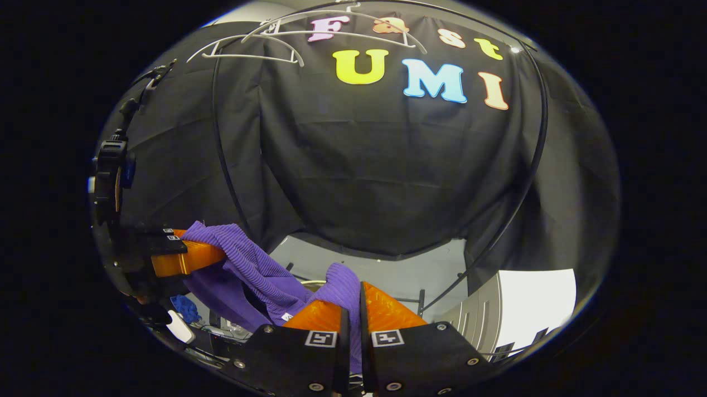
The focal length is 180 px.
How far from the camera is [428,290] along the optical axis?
1.033 metres

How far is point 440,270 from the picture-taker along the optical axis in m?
1.177

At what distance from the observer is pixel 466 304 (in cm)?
54.3

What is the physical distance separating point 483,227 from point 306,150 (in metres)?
1.430

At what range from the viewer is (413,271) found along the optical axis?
1.175m

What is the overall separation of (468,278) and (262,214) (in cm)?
165.5

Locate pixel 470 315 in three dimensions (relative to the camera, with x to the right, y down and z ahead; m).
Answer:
(0.476, 0.532, 0.447)

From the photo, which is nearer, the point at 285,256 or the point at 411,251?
the point at 285,256

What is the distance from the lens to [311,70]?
0.784m

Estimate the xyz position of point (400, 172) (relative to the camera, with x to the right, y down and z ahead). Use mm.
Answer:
(277, -172, 1014)

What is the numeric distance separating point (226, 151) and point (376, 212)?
102.8 cm

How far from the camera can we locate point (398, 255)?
1.333 m

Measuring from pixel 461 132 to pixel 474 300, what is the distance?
99.1cm

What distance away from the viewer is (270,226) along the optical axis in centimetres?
113.8

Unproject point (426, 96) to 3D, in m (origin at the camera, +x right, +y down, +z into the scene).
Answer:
(0.407, -0.646, 0.780)

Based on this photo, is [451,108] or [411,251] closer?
[451,108]

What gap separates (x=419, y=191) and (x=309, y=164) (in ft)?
2.317

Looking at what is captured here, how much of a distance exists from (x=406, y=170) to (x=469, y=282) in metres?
1.128

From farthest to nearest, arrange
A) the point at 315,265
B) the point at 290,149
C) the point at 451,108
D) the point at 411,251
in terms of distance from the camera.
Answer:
1. the point at 411,251
2. the point at 315,265
3. the point at 290,149
4. the point at 451,108

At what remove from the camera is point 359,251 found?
4.388 ft

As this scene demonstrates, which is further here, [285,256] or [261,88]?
[285,256]

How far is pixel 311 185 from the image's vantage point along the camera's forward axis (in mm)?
1117

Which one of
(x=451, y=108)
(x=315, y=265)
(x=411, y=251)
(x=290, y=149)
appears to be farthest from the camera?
(x=411, y=251)
